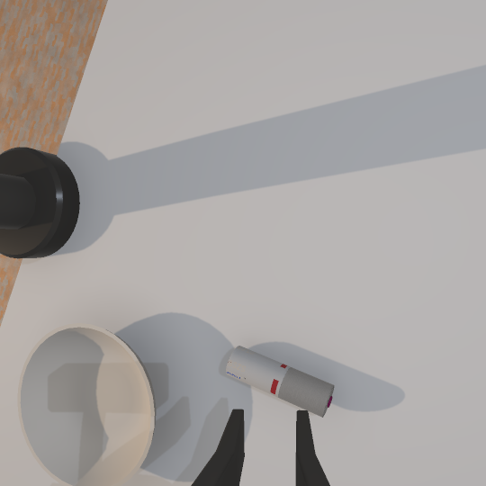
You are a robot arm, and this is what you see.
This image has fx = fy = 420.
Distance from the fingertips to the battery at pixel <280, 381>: ten centimetres.
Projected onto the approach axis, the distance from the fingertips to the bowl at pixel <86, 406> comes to fifteen centimetres.
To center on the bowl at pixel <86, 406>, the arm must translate left.
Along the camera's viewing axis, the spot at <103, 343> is thirty-two centimetres out.
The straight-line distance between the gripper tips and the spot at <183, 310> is seventeen centimetres.
